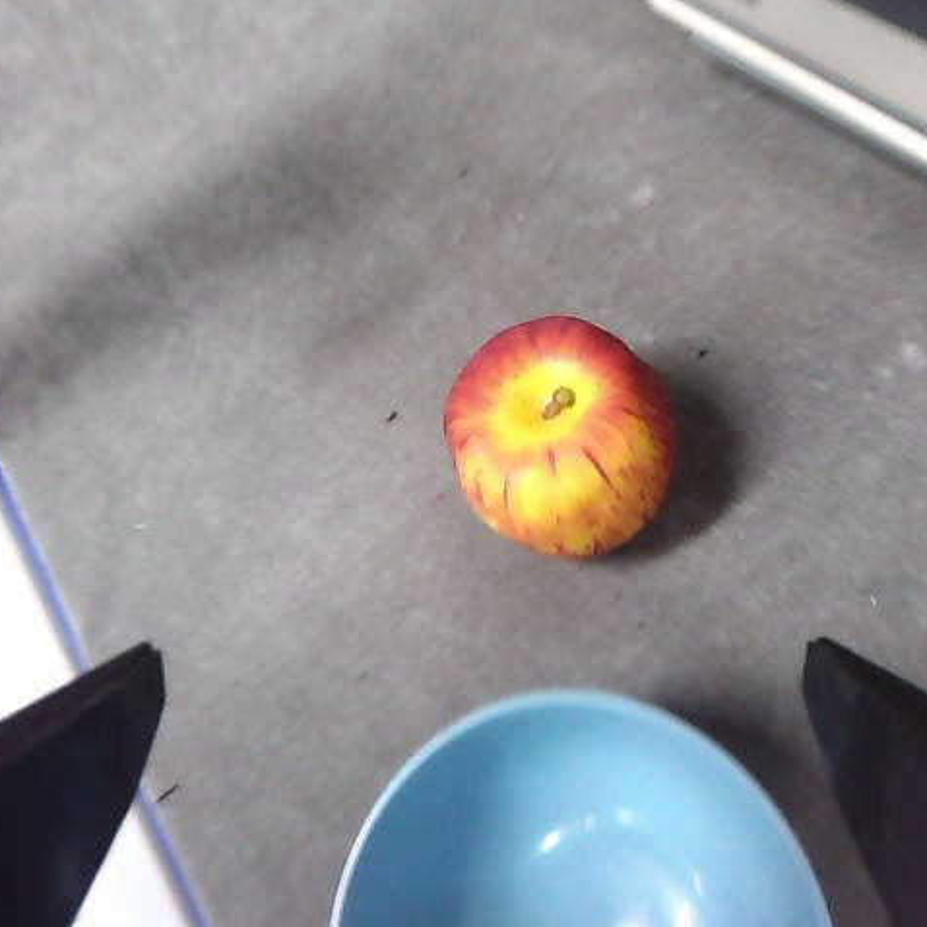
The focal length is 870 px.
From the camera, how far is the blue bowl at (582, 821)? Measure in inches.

Somewhere near 10.3 inches.

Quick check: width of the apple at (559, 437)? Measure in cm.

Looks like 7.4 centimeters.

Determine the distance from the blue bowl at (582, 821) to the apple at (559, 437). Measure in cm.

Straight line: 11.5 centimeters.

